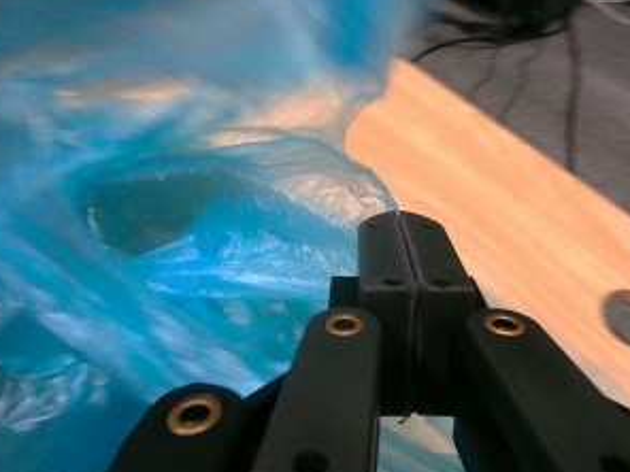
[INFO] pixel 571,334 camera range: 13 in
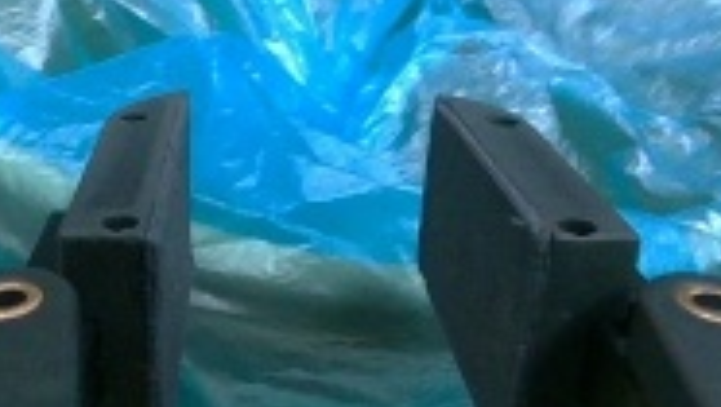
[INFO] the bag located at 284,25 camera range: 8 in
